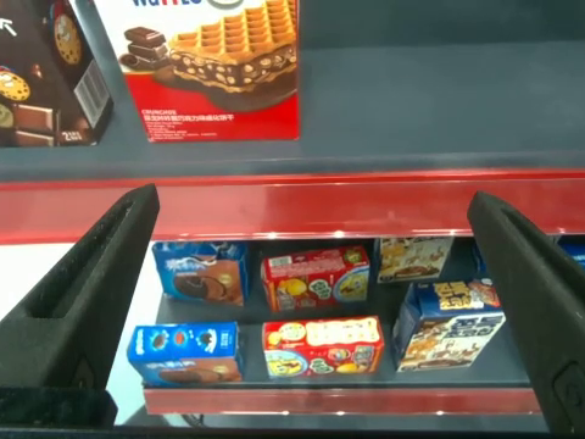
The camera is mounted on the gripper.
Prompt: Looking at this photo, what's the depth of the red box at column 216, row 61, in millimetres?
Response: 209 mm

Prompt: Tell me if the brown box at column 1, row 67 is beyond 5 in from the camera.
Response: yes

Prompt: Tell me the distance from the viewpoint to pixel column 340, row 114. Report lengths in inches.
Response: 10.3 in

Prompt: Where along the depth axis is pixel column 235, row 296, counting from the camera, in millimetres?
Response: 609 mm

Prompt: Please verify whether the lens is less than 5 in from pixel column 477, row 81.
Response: no

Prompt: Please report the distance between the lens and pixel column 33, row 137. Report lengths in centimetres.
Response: 24.1 cm

